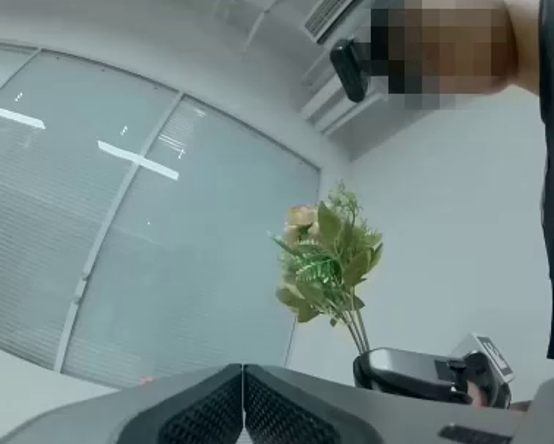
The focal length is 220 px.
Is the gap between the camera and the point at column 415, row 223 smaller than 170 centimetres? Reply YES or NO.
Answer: YES.
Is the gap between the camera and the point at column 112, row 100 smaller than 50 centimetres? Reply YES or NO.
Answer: NO.
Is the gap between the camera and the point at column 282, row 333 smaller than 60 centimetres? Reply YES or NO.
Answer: NO.
